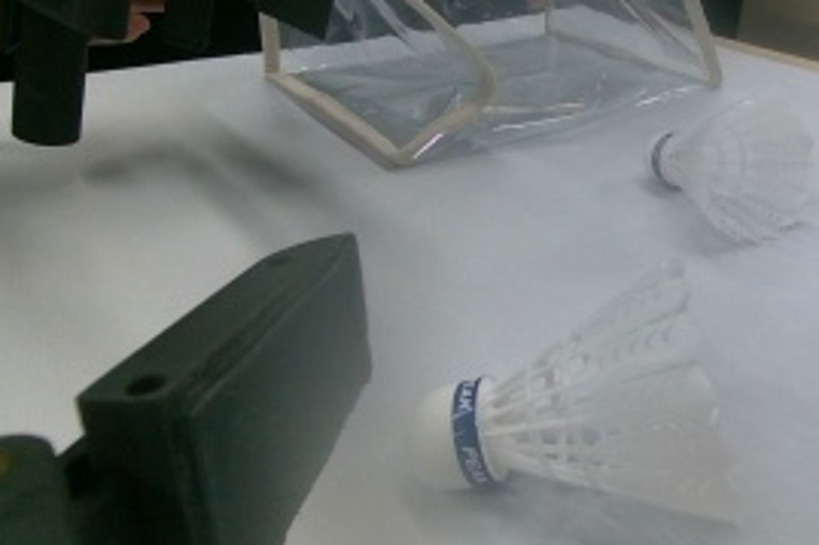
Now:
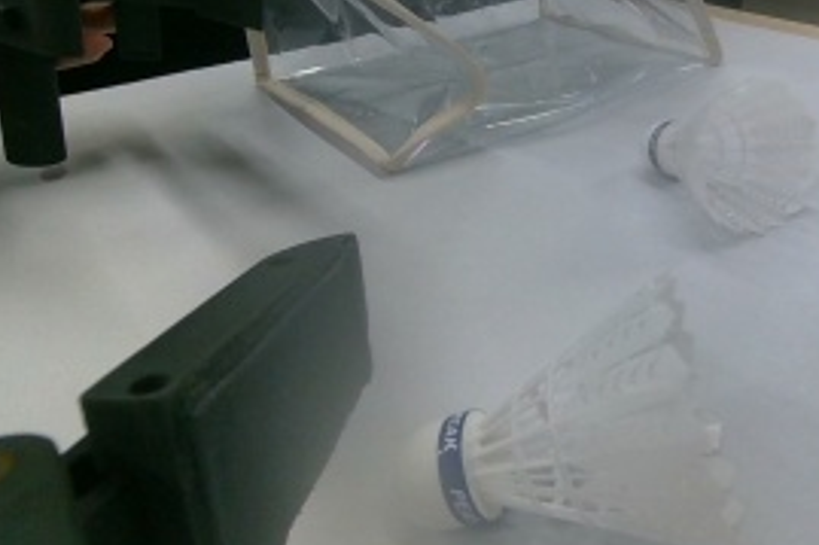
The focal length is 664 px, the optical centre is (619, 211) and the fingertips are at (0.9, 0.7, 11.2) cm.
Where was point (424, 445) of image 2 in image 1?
[440, 403]
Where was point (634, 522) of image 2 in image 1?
[637, 482]
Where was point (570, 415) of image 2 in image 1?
[580, 381]
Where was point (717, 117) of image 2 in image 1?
[719, 130]
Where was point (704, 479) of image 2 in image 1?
[709, 440]
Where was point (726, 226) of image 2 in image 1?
[725, 234]
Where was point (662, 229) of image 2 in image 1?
[662, 234]
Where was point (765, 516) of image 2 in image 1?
[758, 493]
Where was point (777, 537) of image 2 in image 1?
[770, 511]
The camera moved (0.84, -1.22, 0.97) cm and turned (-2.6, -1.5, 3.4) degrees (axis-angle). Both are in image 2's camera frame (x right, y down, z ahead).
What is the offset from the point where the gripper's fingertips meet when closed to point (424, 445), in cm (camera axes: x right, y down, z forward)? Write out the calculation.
Same point in image 1: (440, 403)
Lens distortion: small
With the camera's turn undone = (440, 403) rotated by (2.6, 1.5, -3.4) degrees = (471, 379)
Parallax in y = 379 - 445 = -66 px
Pixels from centre = 379 - 211 = 168 px
Depth = (focal length * move down - pixels from centre * move ahead) / parallax = (664 * (-1.22) - 168 * 0.97) / (-66) = (-810.08 - 162.96) / (-66) = -973.04 / (-66) = 14.7 cm
Right of the camera = (x - centre x) * depth / focal length = (424 - 619) * 14.7 / 664 = -4.3 cm
Down from the camera = (y - centre y) * depth / focal length = (445 - 211) * 14.7 / 664 = 5.2 cm
From the fingertips = (right, down, depth) - fingertips = (-4.3, 5.2, 14.7) - (0.9, 0.7, 11.2) = (-5.2, 4.5, 3.5) cm
Between the fingers? no
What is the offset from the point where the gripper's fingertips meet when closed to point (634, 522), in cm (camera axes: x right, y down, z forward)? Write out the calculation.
Same point in image 1: (637, 482)
Lens distortion: small
With the camera's turn undone = (637, 482) rotated by (2.6, 1.5, -3.4) degrees = (669, 446)
Parallax in y = 446 - 522 = -76 px
Pixels from centre = 446 - 211 = 235 px
Depth = (focal length * move down - pixels from centre * move ahead) / parallax = (664 * (-1.22) - 235 * 0.97) / (-76) = (-810.08 - 227.95) / (-76) = -1038.03 / (-76) = 13.7 cm
Right of the camera = (x - centre x) * depth / focal length = (634 - 619) * 13.7 / 664 = 0.3 cm
Down from the camera = (y - centre y) * depth / focal length = (522 - 211) * 13.7 / 664 = 6.4 cm
From the fingertips = (right, down, depth) - fingertips = (0.3, 6.4, 13.7) - (0.9, 0.7, 11.2) = (-0.6, 5.7, 2.5) cm
Between the fingers? no
